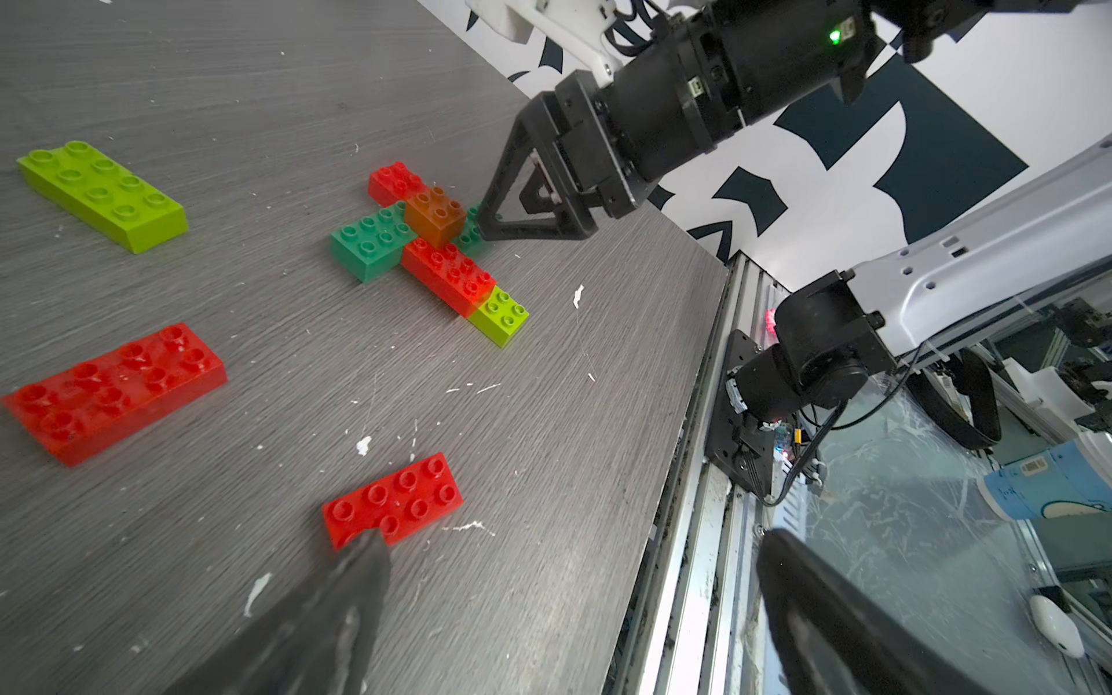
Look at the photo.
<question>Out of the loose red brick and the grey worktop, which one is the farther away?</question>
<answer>grey worktop</answer>
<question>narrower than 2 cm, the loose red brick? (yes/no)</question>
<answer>no</answer>
